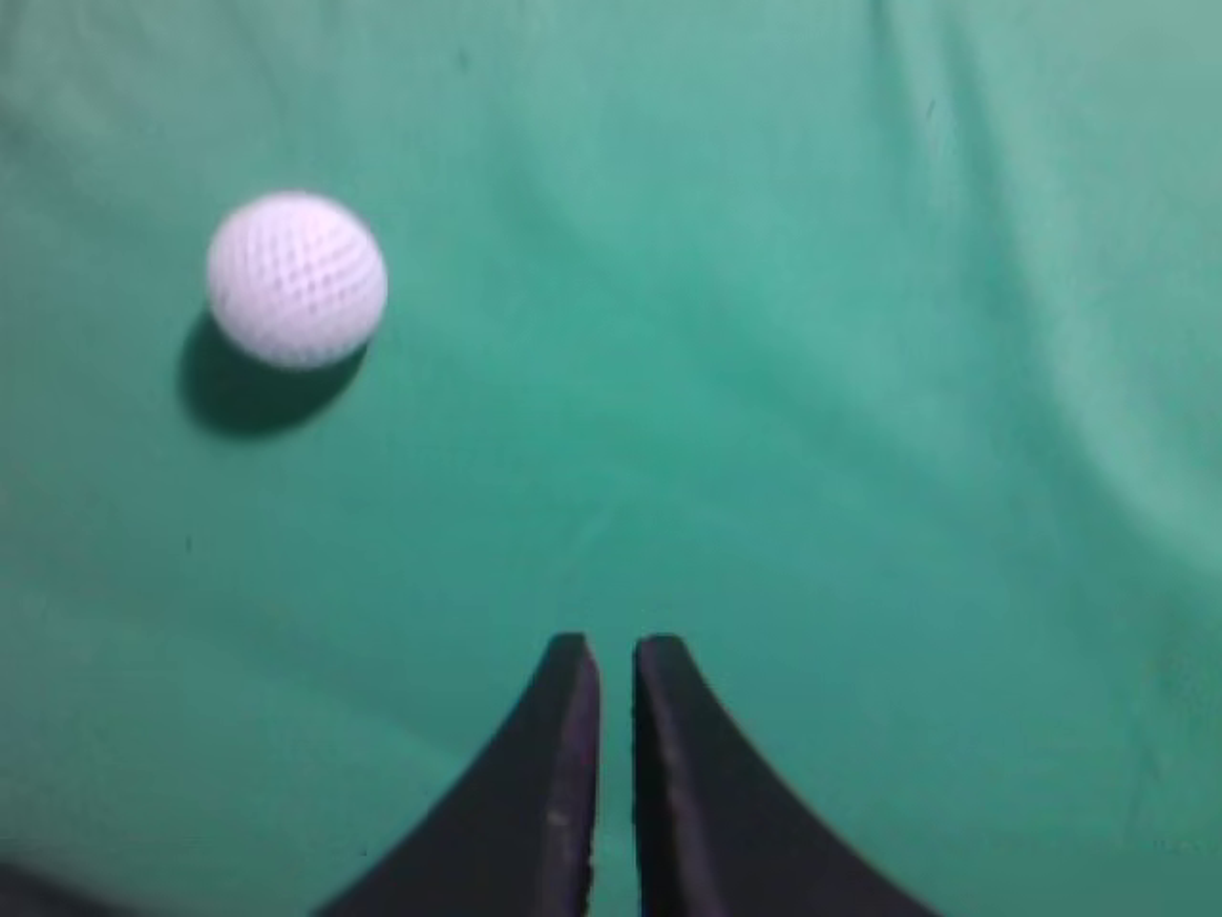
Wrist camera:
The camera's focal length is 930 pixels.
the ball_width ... 0.038 m
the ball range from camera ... 0.199 m
